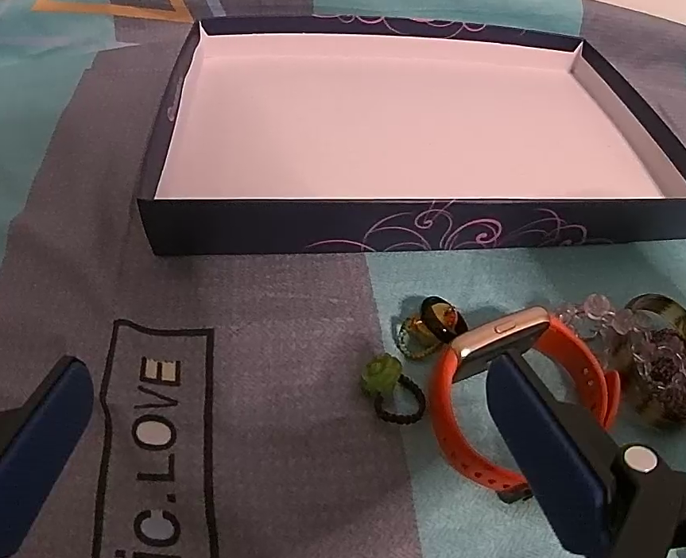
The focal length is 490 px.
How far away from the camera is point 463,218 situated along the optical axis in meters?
0.198

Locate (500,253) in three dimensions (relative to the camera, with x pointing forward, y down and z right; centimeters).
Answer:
(21.7, -1.1, 7.2)

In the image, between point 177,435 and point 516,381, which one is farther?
point 177,435

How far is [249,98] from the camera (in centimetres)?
27.4

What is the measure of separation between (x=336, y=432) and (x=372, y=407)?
0.052 feet

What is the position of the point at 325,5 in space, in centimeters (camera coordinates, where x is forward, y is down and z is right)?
(34.9, -21.8, -1.0)

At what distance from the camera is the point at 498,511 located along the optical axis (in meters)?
0.145

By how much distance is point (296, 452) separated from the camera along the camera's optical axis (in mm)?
154

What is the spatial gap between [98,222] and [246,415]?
118mm

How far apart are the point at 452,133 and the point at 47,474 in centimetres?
25.7

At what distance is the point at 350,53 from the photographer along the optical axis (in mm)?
313

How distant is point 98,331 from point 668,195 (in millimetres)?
317

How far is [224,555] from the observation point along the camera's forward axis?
12.9 cm

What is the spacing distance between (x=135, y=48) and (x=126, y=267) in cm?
21.7

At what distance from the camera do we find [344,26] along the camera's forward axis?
303 mm

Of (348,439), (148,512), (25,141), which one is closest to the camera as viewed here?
(148,512)

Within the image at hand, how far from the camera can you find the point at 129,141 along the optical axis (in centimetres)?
24.4

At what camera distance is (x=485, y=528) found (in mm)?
141

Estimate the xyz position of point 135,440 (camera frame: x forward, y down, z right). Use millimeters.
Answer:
(148, 56, -68)

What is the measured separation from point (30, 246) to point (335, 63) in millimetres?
225

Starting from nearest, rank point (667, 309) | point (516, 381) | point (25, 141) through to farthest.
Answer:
point (516, 381) < point (667, 309) < point (25, 141)

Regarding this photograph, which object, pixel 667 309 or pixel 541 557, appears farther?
pixel 667 309

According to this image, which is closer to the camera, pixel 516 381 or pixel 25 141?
pixel 516 381
